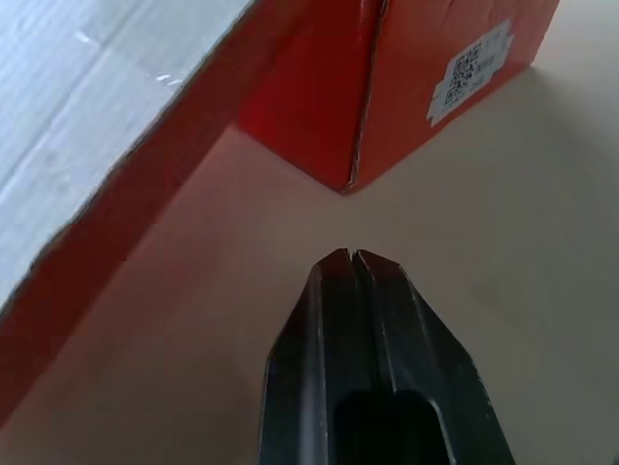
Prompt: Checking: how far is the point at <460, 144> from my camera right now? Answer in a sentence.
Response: Relative to the camera, the point at <460, 144> sits at a depth of 14.7 cm.

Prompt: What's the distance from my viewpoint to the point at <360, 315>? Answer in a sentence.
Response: The distance between the lens and the point at <360, 315> is 7.0 cm.

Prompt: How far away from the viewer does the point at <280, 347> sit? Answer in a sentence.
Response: The distance between the lens and the point at <280, 347> is 6.9 cm.

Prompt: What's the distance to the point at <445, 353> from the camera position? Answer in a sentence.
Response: The point at <445, 353> appears at a camera distance of 6.5 cm.

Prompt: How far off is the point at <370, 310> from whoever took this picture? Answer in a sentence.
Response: Looking through the camera, the point at <370, 310> is about 7.1 cm away.

